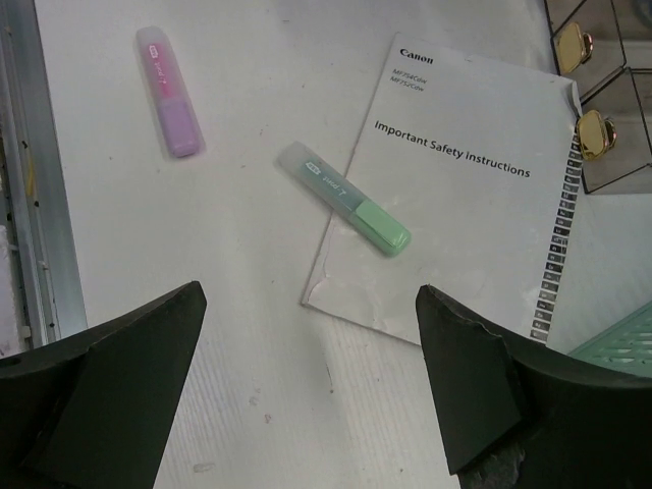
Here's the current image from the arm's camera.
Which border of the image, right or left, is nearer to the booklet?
right
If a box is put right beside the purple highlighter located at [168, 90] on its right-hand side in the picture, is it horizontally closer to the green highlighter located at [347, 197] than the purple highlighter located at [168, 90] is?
yes
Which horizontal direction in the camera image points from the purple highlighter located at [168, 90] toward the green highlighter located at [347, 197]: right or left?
right
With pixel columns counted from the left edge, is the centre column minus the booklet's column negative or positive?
negative
